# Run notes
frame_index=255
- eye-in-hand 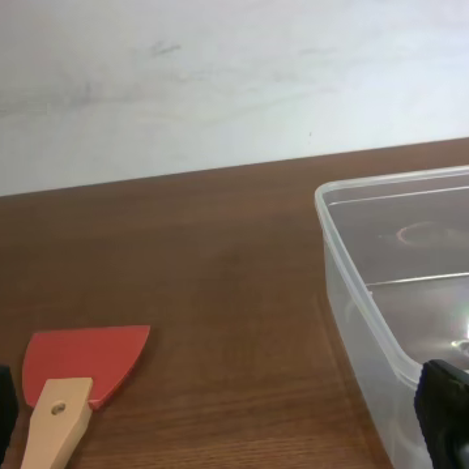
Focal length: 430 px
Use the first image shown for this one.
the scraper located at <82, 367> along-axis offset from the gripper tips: 16.1 centimetres
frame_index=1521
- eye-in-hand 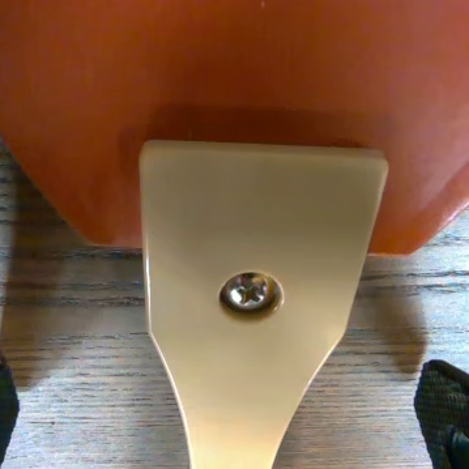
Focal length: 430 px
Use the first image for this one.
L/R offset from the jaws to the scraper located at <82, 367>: Left 9.9 centimetres
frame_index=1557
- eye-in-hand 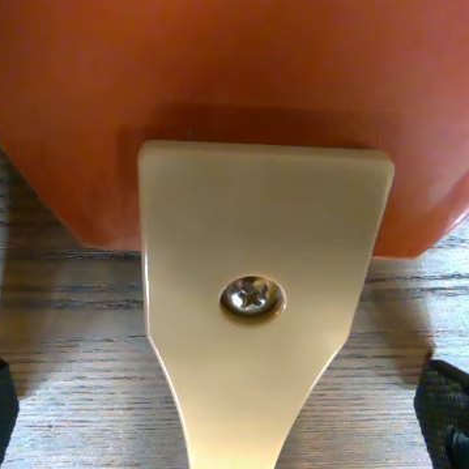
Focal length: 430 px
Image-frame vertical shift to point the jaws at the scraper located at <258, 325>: Up
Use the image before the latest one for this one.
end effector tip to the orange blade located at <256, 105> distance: 6.5 centimetres
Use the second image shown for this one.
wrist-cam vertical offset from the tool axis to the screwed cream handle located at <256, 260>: Up 4.1 centimetres
